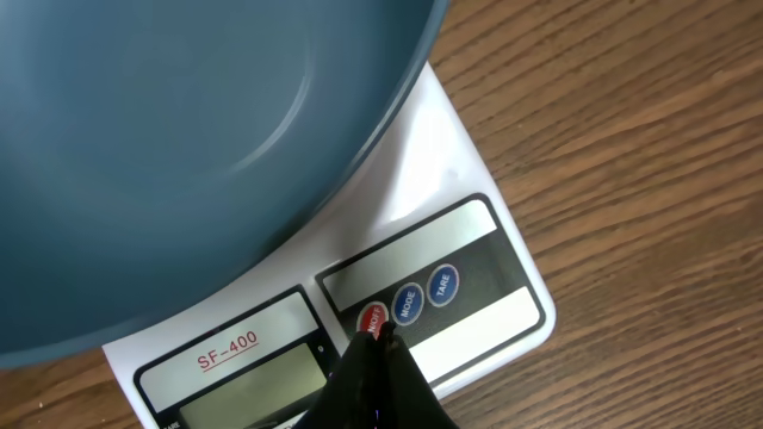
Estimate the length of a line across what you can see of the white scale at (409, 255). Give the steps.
Physical size: about 15.1 cm
Edge pixels: (129, 401), (500, 195)
Apparent size = sqrt((500 - 129)^2 + (401 - 195)^2) = 424 px
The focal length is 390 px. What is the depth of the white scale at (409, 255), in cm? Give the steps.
Depth = focal length * physical size / apparent size = 390 * 15.1 / 424 = 13.9 cm
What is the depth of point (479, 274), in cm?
14.0
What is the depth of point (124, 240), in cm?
11.0
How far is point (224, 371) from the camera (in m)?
0.137
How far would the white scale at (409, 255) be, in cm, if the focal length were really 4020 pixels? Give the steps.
Depth = focal length * physical size / apparent size = 4020 * 15.1 / 424 = 143.2 cm
